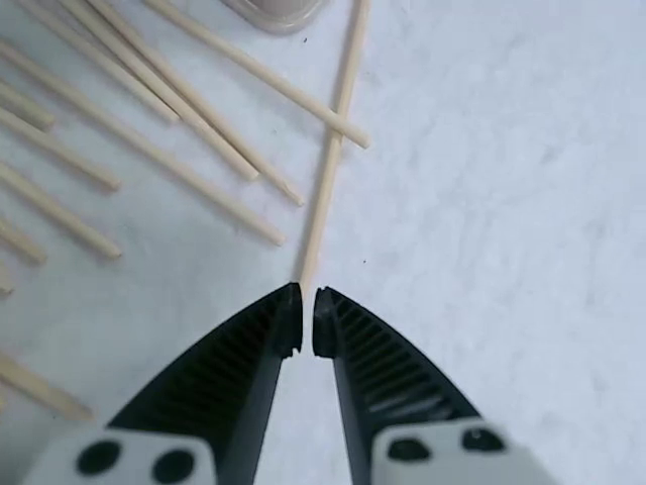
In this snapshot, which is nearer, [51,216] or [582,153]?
[51,216]

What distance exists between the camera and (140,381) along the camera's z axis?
16.7cm

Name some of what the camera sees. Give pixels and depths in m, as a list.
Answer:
- single chopstick [328,172]: 0.191 m

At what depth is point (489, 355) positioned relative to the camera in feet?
0.625

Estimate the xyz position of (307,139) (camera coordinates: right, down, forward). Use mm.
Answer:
(-10, -44, 194)

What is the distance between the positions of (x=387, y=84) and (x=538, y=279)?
0.109 metres

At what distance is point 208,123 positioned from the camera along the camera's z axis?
18.7cm

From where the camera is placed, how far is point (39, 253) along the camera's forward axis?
16.8cm

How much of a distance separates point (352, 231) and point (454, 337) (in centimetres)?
6.1

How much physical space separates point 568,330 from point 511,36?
0.461 feet

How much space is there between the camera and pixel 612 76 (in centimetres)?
22.7

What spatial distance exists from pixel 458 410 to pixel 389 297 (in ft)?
0.332

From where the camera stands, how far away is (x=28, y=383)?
159 mm

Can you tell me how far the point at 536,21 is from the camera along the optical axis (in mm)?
225

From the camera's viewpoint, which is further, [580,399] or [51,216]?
[580,399]

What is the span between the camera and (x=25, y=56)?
0.591ft

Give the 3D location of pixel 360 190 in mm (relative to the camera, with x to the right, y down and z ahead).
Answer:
(13, -22, 194)

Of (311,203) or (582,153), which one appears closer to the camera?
(311,203)
